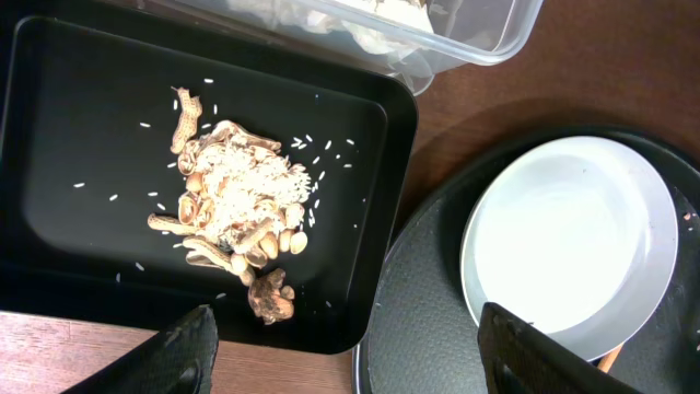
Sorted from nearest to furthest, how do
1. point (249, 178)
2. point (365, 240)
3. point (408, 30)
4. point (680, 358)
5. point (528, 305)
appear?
point (408, 30) < point (249, 178) < point (365, 240) < point (528, 305) < point (680, 358)

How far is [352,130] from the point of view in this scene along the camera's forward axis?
0.858 ft

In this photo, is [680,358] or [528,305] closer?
[528,305]

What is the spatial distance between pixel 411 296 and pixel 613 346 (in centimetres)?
17.6

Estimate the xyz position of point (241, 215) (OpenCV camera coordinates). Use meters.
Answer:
(-0.076, 0.012, 0.246)

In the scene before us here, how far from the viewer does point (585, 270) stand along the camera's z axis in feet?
0.99

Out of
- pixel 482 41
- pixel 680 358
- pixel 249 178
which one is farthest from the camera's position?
pixel 680 358

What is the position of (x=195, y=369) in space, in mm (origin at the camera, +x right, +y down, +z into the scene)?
(-37, 40, 83)

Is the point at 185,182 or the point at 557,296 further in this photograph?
the point at 557,296

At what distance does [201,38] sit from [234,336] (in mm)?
192

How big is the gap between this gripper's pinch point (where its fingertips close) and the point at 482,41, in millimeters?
163

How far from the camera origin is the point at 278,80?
249mm

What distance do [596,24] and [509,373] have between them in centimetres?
31.4

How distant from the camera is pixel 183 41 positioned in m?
0.23

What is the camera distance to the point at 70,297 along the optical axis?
0.749 ft

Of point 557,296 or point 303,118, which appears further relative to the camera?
point 557,296

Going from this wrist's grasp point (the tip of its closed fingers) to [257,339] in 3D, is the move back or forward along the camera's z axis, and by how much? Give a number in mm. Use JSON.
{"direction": "forward", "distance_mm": 138}

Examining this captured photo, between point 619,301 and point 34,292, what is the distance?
44.3 cm

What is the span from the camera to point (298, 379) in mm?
282

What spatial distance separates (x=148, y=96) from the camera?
0.24 meters

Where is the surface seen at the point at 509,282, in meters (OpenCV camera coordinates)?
(0.131, 0.071, 0.292)

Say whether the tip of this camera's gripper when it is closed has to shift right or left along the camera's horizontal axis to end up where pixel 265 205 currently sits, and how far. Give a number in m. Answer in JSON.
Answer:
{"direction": "left", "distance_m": 0.059}

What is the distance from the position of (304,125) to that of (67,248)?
184 millimetres

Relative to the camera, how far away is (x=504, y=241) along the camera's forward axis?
28.6cm

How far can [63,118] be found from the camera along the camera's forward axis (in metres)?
0.23

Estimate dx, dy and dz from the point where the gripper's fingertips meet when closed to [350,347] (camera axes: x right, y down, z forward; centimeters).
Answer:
(0.1, 6.7, 14.3)

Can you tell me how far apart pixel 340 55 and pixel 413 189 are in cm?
11.2
